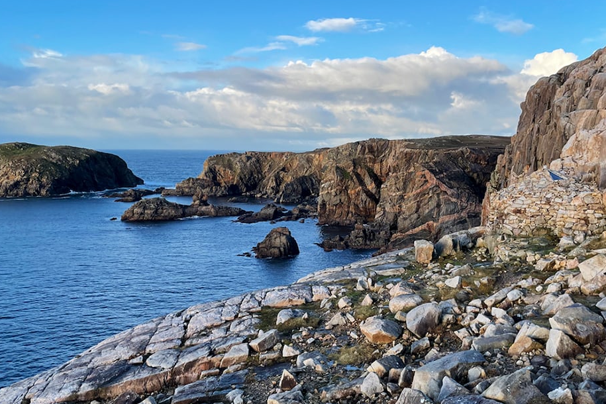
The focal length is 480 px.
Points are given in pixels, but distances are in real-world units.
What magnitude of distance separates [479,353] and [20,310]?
54.1m

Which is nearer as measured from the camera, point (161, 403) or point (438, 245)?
point (161, 403)

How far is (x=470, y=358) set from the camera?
10.4m

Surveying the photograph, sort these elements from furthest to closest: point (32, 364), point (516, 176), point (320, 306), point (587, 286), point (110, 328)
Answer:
point (110, 328)
point (32, 364)
point (516, 176)
point (320, 306)
point (587, 286)

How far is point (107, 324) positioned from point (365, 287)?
36748mm

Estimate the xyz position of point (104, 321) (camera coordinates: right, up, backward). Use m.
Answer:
(-19.56, -11.84, -47.58)

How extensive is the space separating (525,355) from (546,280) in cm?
485

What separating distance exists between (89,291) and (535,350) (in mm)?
57787

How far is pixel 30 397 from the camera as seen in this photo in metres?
15.3

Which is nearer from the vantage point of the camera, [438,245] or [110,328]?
[438,245]

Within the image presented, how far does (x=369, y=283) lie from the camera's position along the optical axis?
18.0 metres

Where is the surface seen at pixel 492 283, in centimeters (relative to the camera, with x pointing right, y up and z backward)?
(630, -272, -1548)

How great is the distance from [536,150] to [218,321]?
79.5ft

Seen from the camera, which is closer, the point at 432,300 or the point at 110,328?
the point at 432,300

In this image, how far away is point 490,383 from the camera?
362 inches

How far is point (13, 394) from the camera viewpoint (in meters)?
16.0

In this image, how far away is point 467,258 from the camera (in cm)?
1892

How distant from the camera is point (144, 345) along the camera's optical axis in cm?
1665

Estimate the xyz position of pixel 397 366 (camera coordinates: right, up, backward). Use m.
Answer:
(2.33, -4.07, -11.54)

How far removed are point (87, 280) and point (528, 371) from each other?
64.3 m

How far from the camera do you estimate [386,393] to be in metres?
10.6

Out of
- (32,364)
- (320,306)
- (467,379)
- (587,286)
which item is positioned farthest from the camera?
(32,364)

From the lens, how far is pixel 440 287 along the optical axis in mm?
16124
